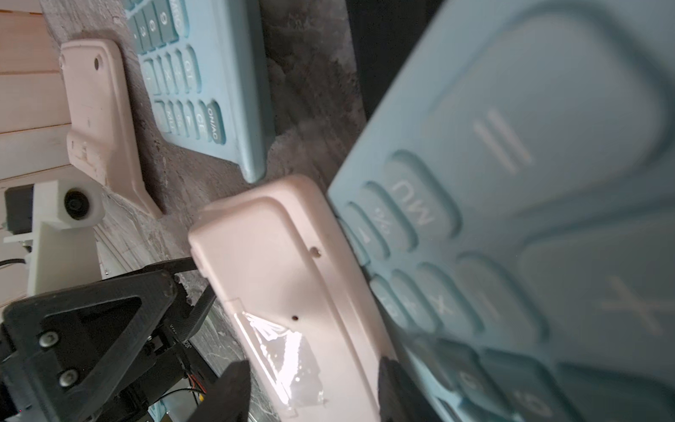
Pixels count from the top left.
The spot at (35, 222) is how far from the spot at (304, 75) (m)?
0.182 metres
The spot at (151, 325) is how far from the spot at (355, 331) (m)?
0.101 metres
The spot at (44, 178) is how far from the spot at (248, 336) (m)?
0.507 metres
